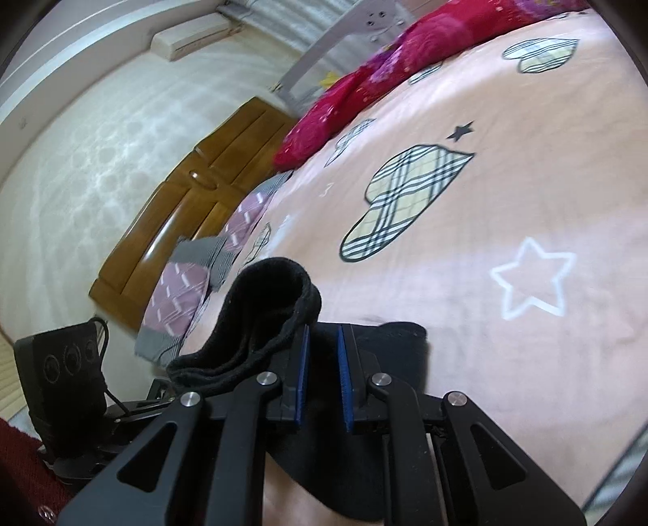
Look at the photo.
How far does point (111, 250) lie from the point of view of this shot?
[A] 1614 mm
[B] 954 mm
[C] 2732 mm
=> B
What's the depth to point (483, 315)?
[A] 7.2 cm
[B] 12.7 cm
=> B
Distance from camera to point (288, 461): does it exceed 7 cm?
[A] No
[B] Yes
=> B
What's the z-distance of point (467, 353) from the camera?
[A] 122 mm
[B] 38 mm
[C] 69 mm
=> A
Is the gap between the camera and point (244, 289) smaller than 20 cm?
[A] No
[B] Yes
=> B
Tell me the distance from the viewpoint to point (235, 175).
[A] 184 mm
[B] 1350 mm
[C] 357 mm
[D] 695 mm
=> B
